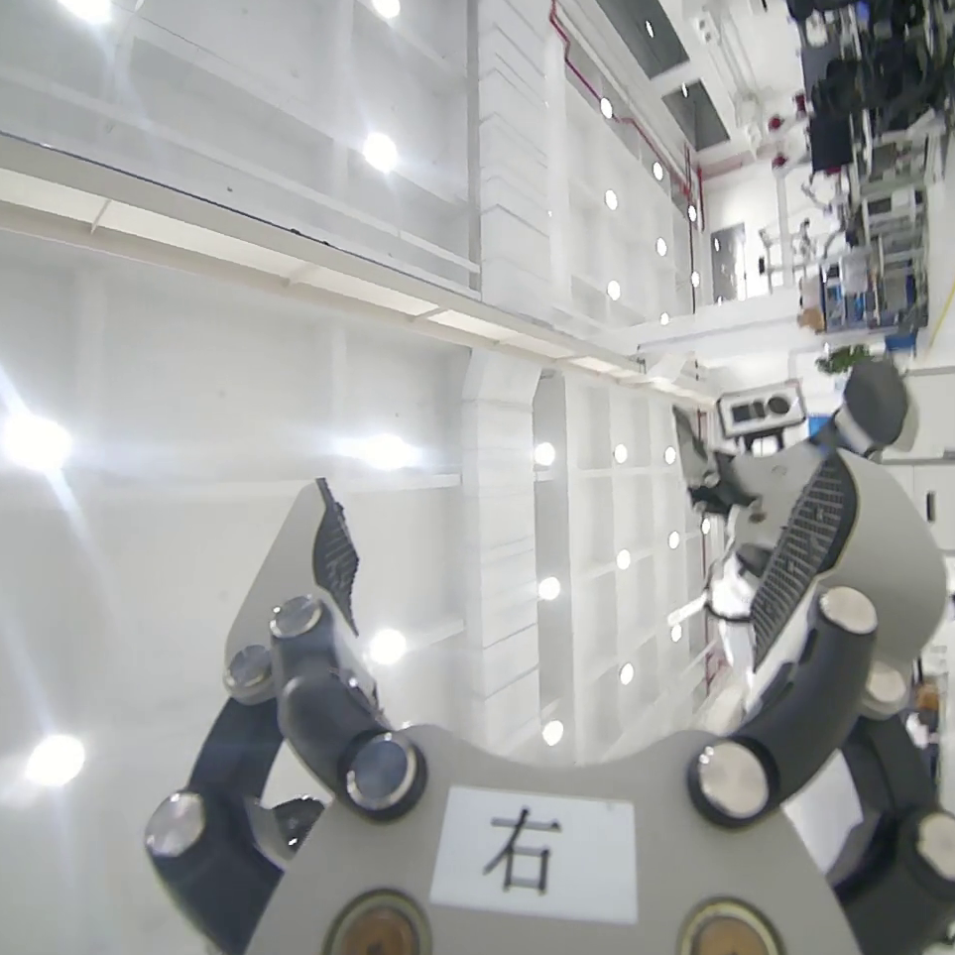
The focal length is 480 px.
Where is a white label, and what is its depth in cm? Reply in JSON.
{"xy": [514, 852], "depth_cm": 6.2}
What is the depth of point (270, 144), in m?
3.043
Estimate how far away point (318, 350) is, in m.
3.387
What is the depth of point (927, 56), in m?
3.193
